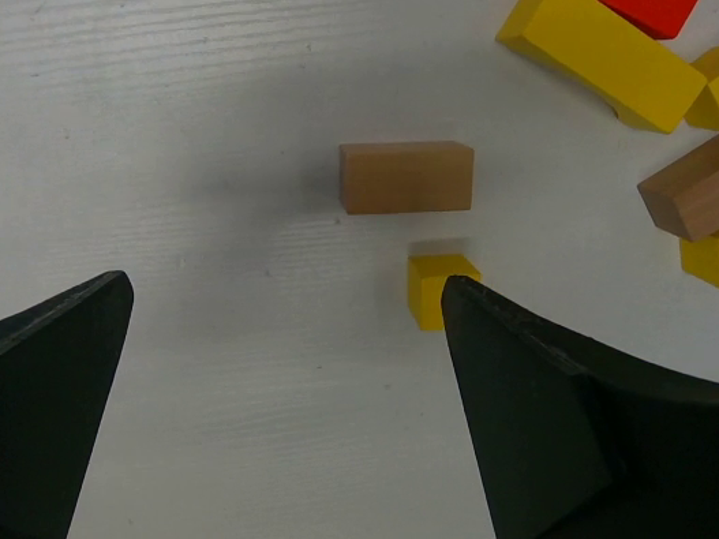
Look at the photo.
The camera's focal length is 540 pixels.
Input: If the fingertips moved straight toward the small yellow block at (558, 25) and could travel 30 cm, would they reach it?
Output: Yes
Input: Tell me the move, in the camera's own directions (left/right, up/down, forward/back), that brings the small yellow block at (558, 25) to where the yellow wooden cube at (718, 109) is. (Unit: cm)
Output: 7.0 cm right, 2.8 cm down, 1.4 cm forward
